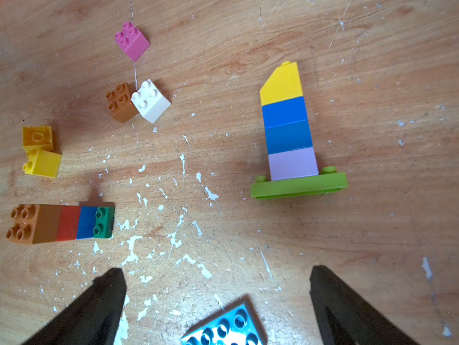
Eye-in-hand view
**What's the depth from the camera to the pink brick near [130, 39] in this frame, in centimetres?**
25.3 cm

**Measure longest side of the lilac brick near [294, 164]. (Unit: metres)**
0.032 m

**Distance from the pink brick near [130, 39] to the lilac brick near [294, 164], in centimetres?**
25.0 cm

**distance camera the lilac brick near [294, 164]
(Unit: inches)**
5.6 in

